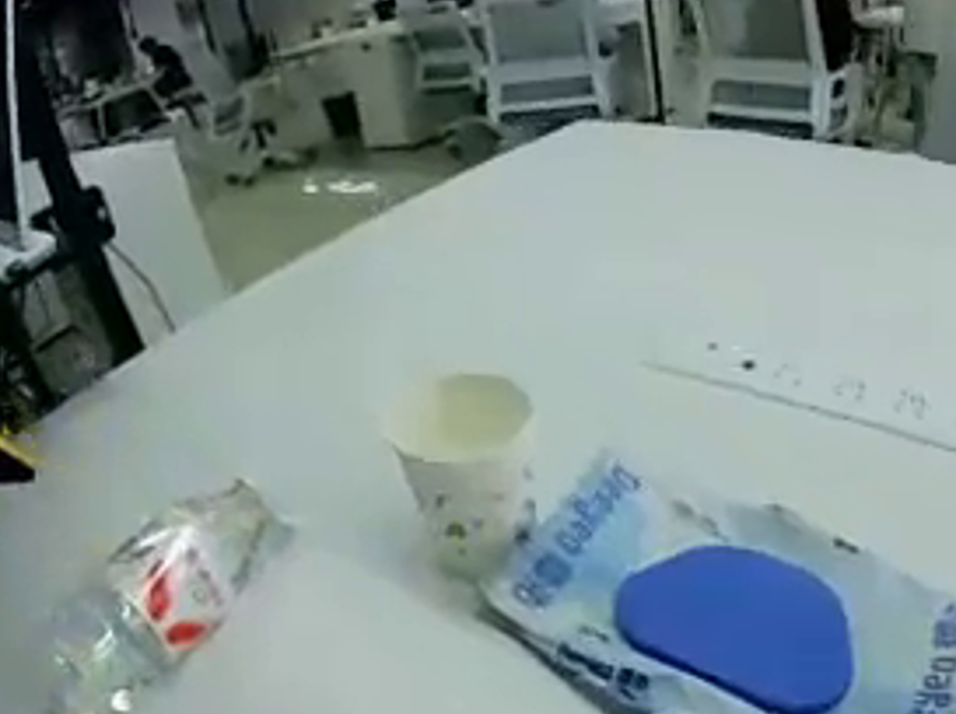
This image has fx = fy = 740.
Judging from the image, the cup @ (456, 428) is about 9.8 centimetres long.
Between the blue tissue pack @ (737, 628) and the cup @ (456, 428), the one that comes first in depth is the blue tissue pack.
The width across the cup @ (456, 428) works out to 5.4 centimetres.
